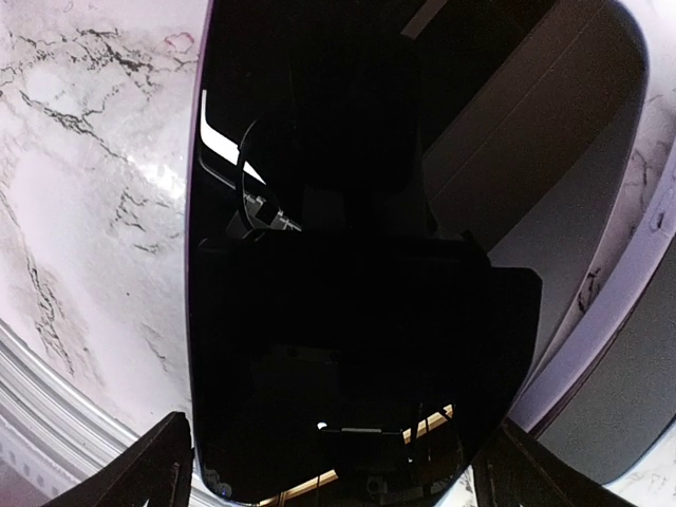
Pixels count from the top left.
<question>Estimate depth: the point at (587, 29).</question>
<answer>6.1 cm.</answer>
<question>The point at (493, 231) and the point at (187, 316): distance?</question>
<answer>7.5 cm.</answer>
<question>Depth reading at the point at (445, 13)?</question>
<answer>6.1 cm.</answer>
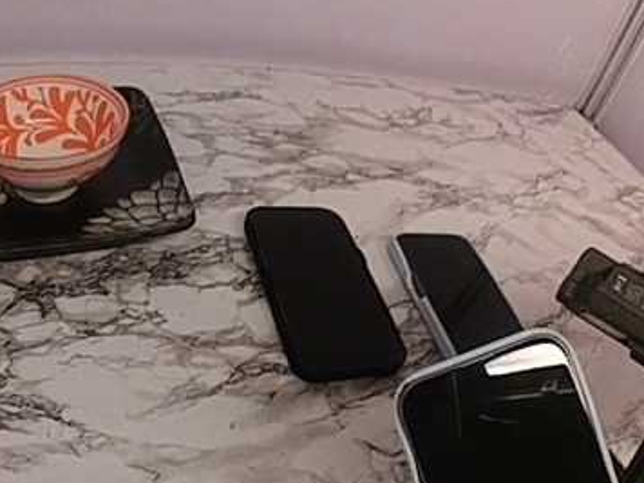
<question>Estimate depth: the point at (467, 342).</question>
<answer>39.7 cm.</answer>
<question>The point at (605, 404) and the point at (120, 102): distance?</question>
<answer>41.1 cm.</answer>
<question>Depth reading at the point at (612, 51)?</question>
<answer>86.1 cm.</answer>
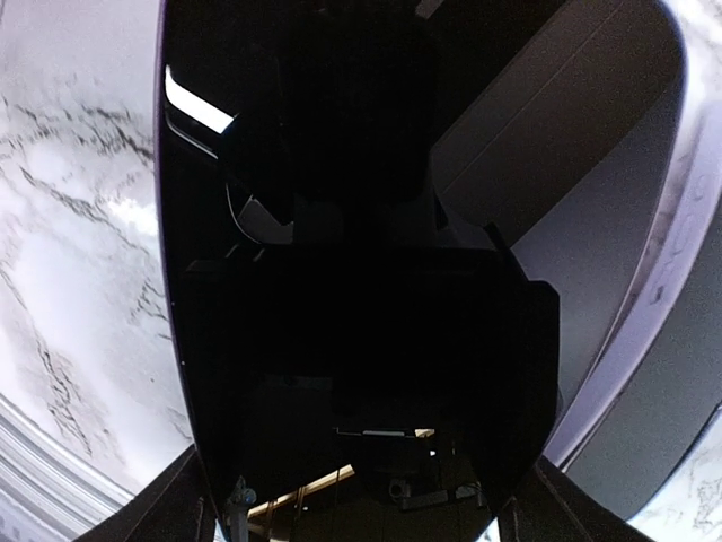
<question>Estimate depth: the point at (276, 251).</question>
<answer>7.3 cm.</answer>
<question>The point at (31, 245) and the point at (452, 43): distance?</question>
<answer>11.8 cm.</answer>
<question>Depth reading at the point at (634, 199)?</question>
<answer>8.2 cm.</answer>
